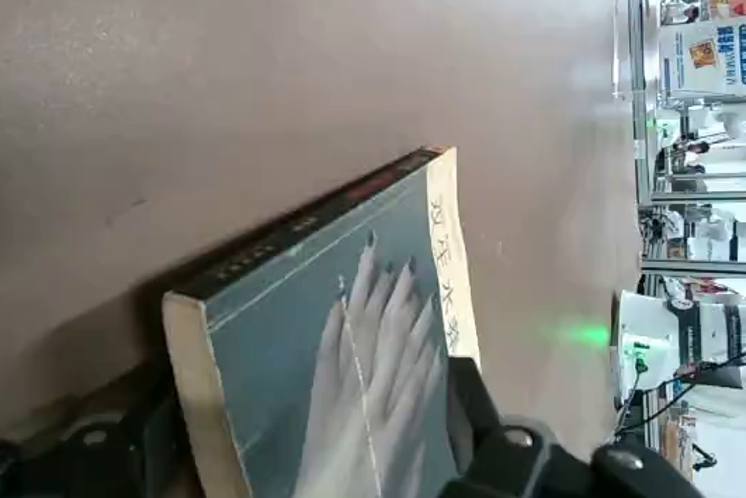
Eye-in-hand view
What is the separation between the fingertips and the book @ (313, 336)?
[a] 13mm [b] 26mm

a

